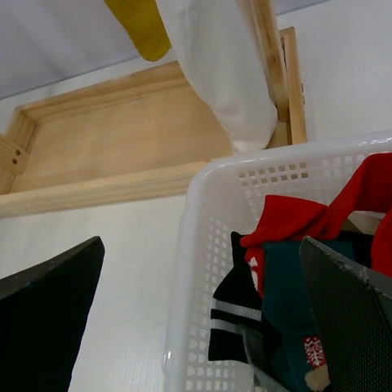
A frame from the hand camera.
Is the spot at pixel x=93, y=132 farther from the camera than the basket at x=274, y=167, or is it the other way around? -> spot at pixel x=93, y=132
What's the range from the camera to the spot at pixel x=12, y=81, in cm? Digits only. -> 82.5
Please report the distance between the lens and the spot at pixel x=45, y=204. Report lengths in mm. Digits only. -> 534
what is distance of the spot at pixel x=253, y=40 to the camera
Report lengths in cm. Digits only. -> 29.5
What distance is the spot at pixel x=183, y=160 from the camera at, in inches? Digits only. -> 19.4
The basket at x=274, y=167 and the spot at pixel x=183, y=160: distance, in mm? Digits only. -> 200
